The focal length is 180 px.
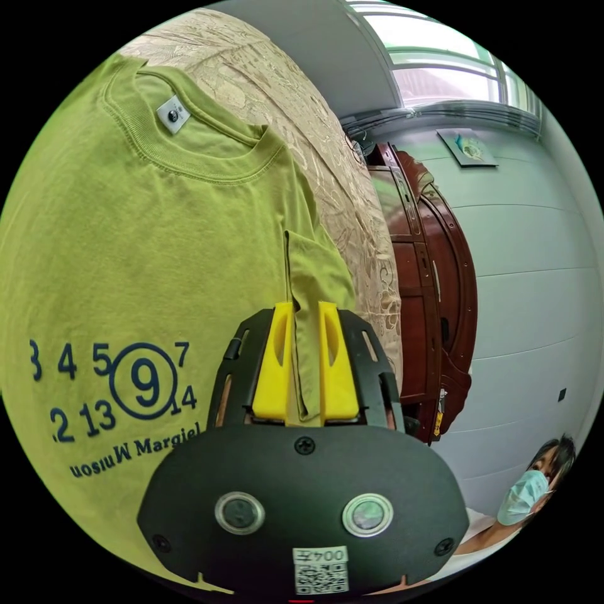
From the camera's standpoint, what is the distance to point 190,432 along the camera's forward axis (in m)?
0.121

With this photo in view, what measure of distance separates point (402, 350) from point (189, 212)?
137.1cm

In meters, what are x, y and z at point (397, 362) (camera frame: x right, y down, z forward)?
(0.628, 0.380, 1.073)

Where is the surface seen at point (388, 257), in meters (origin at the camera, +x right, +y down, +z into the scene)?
(0.581, -0.345, 1.133)

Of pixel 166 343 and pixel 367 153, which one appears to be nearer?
pixel 166 343

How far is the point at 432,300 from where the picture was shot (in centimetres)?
114.1

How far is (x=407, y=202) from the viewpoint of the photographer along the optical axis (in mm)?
1283

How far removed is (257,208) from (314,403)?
1.034ft

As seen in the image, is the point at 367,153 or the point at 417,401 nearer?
the point at 417,401

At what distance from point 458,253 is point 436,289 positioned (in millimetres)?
506

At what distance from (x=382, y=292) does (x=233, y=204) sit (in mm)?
1065

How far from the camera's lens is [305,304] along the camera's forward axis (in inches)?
11.51

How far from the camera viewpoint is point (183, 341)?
5.27 inches

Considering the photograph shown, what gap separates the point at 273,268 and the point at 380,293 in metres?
0.980

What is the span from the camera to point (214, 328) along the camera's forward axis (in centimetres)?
16.1

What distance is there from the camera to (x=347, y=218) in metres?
0.603

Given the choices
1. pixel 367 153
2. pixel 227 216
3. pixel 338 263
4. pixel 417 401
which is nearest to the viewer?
pixel 227 216

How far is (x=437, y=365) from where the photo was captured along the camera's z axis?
107.8 cm

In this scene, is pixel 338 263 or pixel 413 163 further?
pixel 413 163

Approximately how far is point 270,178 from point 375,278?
879 millimetres

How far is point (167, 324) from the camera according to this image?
0.122 meters

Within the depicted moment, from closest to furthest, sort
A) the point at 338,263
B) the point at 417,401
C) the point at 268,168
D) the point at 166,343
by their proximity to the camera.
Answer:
1. the point at 166,343
2. the point at 268,168
3. the point at 338,263
4. the point at 417,401

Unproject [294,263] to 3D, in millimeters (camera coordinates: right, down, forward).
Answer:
(-18, -69, 274)
